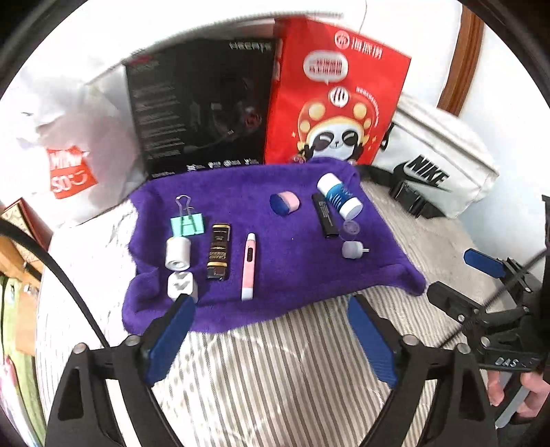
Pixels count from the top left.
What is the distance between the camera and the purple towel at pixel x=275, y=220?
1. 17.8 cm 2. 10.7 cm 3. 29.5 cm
3.
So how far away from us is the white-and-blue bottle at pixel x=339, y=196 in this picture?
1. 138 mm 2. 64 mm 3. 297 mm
3.
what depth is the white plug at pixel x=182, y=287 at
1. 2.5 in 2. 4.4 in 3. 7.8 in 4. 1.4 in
3.
